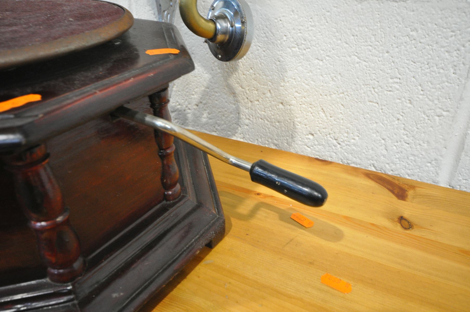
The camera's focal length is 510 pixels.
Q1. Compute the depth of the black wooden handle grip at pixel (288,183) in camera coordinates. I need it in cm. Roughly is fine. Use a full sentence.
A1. Seen from the camera, the black wooden handle grip at pixel (288,183) lies at a depth of 48 cm.

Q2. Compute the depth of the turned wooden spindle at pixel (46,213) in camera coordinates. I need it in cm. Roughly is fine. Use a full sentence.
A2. Seen from the camera, the turned wooden spindle at pixel (46,213) lies at a depth of 46 cm.

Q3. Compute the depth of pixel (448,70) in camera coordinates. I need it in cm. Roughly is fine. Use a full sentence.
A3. Seen from the camera, pixel (448,70) lies at a depth of 67 cm.

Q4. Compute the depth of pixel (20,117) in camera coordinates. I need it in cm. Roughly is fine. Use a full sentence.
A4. Seen from the camera, pixel (20,117) lies at a depth of 40 cm.

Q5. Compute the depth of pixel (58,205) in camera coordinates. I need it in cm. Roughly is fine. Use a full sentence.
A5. Seen from the camera, pixel (58,205) lies at a depth of 46 cm.

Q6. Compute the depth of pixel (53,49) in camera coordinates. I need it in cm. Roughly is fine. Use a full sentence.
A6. Seen from the camera, pixel (53,49) lies at a depth of 45 cm.

